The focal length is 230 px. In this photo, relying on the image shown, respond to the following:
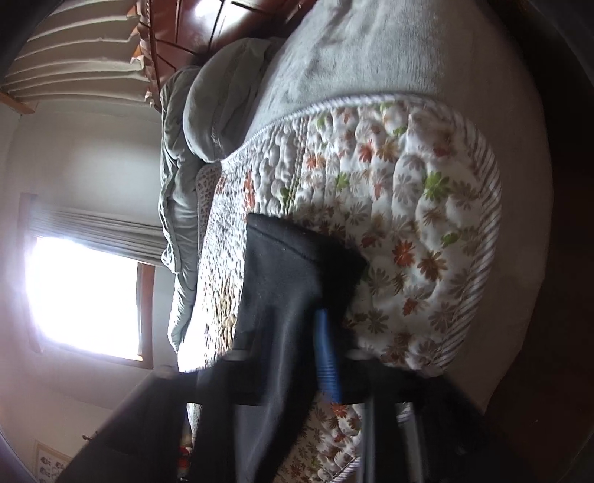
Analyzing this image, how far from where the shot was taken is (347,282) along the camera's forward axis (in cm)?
12.1

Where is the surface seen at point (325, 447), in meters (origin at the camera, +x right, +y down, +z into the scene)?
(0.021, 0.142, 0.120)

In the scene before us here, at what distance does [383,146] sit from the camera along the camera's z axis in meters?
0.109

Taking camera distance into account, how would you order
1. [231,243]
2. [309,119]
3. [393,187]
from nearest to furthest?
1. [393,187]
2. [309,119]
3. [231,243]

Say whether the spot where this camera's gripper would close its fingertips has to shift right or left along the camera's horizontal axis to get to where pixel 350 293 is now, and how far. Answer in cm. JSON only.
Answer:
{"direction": "right", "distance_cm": 2.9}

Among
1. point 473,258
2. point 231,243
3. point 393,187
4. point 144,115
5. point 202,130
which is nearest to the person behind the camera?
point 473,258

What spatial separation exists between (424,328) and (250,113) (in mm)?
541

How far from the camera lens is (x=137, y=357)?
204.7 centimetres

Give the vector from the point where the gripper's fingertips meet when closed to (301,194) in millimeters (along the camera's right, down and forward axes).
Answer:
(3, -86, 56)

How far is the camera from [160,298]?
2088mm

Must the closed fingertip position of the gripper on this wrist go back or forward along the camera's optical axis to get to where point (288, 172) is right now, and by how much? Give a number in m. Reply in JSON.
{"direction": "forward", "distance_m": 0.076}

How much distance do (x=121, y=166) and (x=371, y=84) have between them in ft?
7.988

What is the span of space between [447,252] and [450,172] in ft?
0.119

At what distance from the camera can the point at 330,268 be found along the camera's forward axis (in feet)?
0.391

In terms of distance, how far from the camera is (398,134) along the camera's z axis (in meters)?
0.101

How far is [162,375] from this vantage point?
6.4 centimetres

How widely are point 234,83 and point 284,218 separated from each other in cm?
49.7

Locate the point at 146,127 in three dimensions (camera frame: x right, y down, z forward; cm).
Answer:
(-151.7, -126.3, 165.6)

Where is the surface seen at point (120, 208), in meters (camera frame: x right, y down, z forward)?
(-1.697, -0.431, 1.668)

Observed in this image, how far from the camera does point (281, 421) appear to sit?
0.442 ft

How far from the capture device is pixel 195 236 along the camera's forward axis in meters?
0.849

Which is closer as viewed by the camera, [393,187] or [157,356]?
[393,187]

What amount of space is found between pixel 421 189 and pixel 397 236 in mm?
26

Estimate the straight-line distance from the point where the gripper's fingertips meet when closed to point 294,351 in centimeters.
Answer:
2.5

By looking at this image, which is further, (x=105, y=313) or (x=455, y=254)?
(x=105, y=313)

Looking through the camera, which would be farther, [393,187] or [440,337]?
[393,187]

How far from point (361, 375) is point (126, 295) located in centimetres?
274.8
